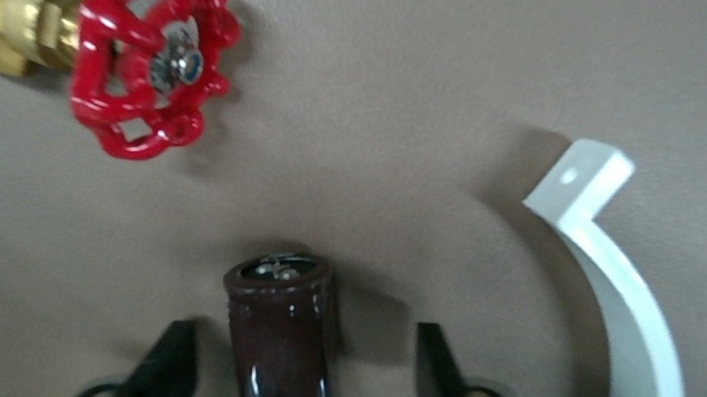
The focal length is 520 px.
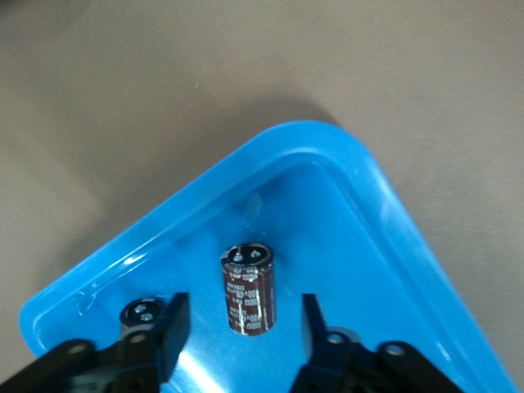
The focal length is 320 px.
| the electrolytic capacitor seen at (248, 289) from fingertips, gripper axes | 0.003 m to the right, then 0.021 m up, then 0.013 m back |
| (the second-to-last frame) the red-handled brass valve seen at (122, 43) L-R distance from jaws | 0.033 m to the left |
